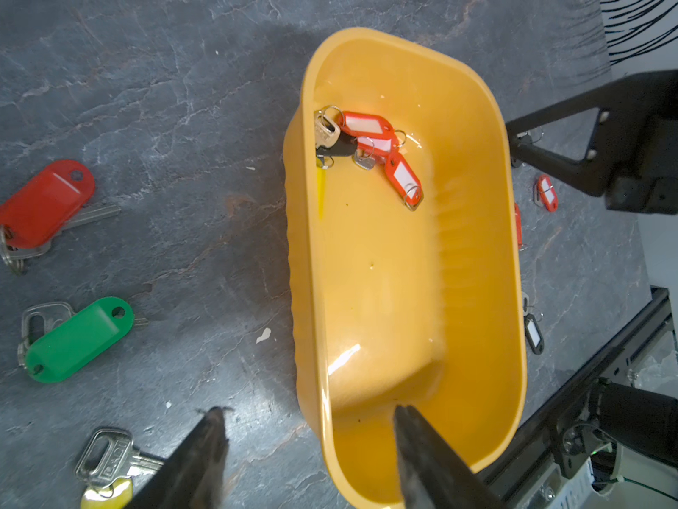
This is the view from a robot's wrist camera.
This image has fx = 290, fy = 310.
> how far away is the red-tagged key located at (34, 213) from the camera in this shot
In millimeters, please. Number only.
139
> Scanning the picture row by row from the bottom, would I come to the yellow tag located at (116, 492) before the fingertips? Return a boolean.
true
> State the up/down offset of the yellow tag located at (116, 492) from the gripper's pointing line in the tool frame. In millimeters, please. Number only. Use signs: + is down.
82
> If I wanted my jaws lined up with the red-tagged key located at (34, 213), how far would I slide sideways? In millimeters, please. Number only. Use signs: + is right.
-135
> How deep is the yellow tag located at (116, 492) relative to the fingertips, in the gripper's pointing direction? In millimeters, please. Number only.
18
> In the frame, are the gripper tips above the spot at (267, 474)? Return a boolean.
true
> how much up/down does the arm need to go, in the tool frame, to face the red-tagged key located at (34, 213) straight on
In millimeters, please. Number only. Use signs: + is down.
-43
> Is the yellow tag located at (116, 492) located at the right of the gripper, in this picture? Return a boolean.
false
